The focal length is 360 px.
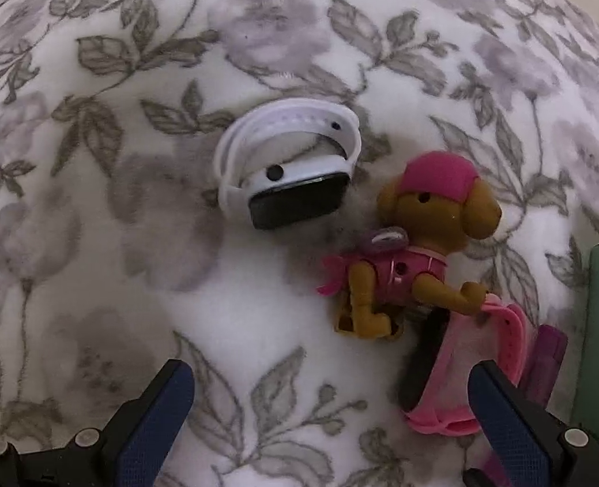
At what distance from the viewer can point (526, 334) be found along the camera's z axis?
0.138 metres

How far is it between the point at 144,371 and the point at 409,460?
0.114 m

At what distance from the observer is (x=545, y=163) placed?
158mm

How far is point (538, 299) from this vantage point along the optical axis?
142 millimetres

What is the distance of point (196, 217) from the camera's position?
13.9 centimetres

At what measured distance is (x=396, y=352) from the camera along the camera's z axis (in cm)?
13.3

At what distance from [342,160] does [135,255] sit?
8.9cm

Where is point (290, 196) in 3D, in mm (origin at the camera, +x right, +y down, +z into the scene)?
(-3, -16, 118)

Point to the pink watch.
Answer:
[463,371]

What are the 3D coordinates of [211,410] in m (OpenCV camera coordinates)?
(-0.035, 0.064, 0.123)

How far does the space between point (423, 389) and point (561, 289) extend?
0.098 m

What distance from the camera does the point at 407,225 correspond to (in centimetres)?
12.1

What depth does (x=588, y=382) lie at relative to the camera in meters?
0.126

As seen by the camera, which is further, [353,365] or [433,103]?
[433,103]

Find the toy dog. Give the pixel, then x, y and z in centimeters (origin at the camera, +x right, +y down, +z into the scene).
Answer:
[411,250], at (3.9, 0.2, 11.9)

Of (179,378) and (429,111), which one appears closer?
(179,378)

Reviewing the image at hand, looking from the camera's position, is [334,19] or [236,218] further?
[334,19]

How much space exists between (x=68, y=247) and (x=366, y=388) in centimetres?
14.0

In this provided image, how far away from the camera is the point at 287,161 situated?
146mm
